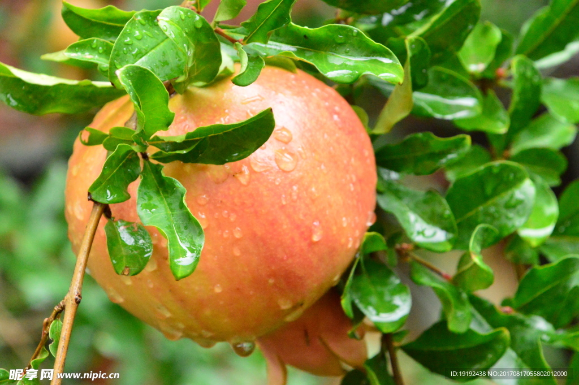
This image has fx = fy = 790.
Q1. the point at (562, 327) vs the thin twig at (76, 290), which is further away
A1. Of the point at (562, 327) and the thin twig at (76, 290), the more remote from the camera is the point at (562, 327).

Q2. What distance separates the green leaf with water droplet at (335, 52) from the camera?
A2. The camera is separated from the green leaf with water droplet at (335, 52) by 22.5 cm.

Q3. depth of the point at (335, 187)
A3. The point at (335, 187) has a depth from the camera of 23.3 cm.

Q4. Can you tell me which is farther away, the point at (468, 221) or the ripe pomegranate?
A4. Ranking the point at (468, 221) and the ripe pomegranate by depth, the farther comes out as the point at (468, 221).

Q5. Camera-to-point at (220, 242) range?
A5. The distance between the lens and the point at (220, 242) is 22.1 cm.

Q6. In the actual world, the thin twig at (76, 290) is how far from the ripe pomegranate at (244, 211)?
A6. The real-world distance between the thin twig at (76, 290) and the ripe pomegranate at (244, 211) is approximately 5.0 cm.

